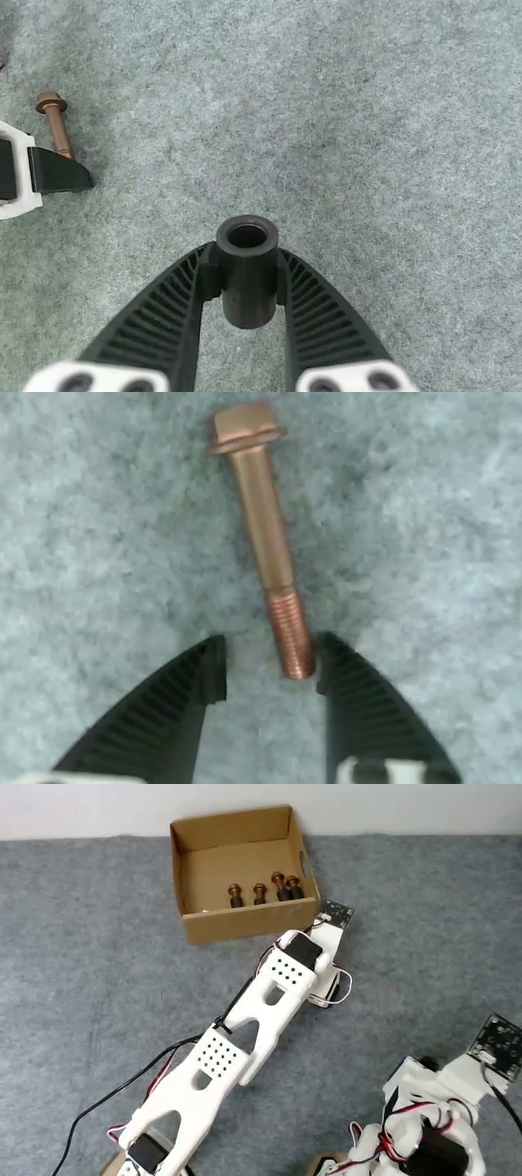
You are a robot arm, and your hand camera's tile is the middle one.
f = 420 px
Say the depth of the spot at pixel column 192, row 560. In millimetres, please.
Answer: About 117 mm.
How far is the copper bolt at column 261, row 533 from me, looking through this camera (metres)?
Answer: I'd say 0.106 m.
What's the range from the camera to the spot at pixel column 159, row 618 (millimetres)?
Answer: Maybe 120 mm.
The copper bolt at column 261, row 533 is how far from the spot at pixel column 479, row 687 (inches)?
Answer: I get 3.4 in.
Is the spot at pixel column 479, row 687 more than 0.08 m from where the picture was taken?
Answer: yes
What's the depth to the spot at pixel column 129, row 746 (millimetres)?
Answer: It's about 85 mm away.
